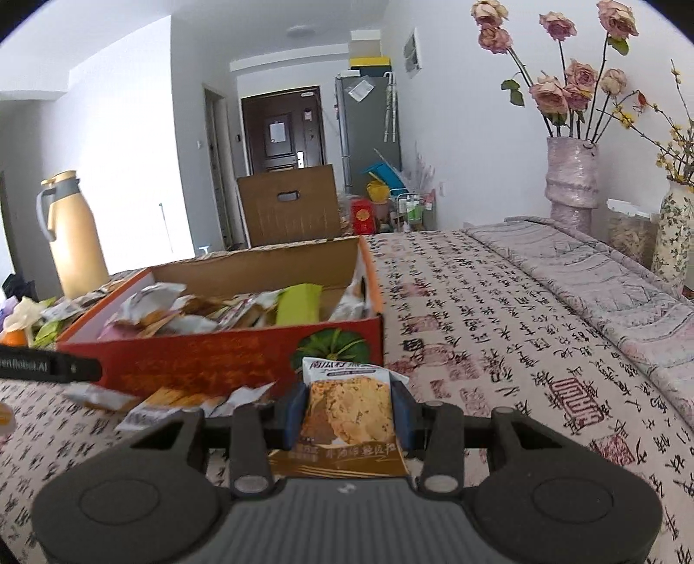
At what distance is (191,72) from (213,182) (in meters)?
1.31

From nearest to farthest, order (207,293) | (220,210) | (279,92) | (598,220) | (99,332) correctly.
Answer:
(99,332), (207,293), (598,220), (220,210), (279,92)

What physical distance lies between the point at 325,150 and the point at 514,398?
4756 mm

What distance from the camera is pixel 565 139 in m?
0.47

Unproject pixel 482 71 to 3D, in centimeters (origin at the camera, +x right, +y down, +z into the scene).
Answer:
(54.4, -98.2, 95.0)

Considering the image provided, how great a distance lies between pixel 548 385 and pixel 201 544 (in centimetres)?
27.2

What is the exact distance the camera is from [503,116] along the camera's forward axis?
0.93 meters

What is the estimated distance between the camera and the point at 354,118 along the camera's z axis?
263.1 centimetres

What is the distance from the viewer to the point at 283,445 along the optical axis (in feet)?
0.29

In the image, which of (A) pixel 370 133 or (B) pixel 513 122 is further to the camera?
(A) pixel 370 133

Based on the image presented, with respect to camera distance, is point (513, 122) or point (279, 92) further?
point (279, 92)

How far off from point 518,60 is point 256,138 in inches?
179.60

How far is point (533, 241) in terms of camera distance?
22.37 inches

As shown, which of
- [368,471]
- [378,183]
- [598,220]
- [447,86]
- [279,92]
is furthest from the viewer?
[279,92]

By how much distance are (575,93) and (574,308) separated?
405mm

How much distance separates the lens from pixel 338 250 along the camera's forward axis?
0.42 m

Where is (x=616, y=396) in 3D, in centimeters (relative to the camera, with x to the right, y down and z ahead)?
(22.8, 7.1, 19.8)

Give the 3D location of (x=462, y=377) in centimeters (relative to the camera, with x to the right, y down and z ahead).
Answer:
(9.7, 5.4, 25.8)

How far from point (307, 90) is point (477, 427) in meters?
5.00

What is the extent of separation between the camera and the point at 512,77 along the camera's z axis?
776mm

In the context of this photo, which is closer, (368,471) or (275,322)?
(368,471)

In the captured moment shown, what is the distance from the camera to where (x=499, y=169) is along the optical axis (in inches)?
41.93

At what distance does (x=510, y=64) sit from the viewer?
2.466ft
